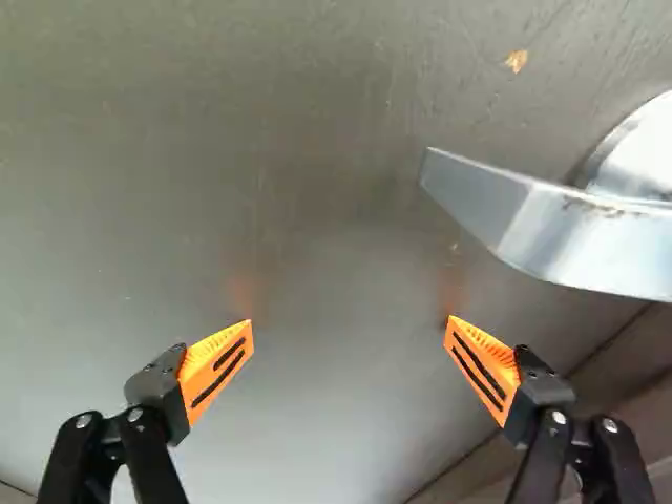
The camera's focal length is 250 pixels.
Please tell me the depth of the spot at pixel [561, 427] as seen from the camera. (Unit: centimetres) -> The camera is 9.8 centimetres from the spot at pixel [561, 427].
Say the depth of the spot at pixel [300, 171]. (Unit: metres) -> Somewhere near 0.114 metres.
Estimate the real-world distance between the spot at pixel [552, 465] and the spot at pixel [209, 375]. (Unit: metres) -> It comes to 0.151 metres.
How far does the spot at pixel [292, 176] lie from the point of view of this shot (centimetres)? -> Somewhere near 11.3 centimetres.
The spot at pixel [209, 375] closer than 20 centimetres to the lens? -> Yes.
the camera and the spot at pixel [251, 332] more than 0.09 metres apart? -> Yes.
